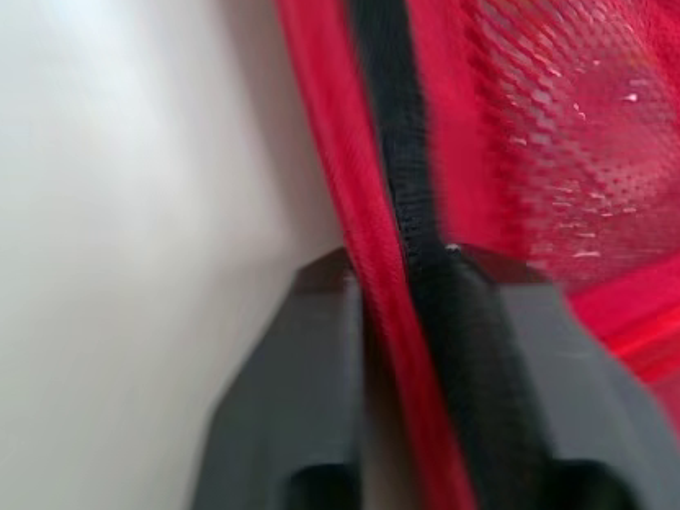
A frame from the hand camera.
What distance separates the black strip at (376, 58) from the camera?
9.4 cm.
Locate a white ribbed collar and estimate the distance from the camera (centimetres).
Not found.
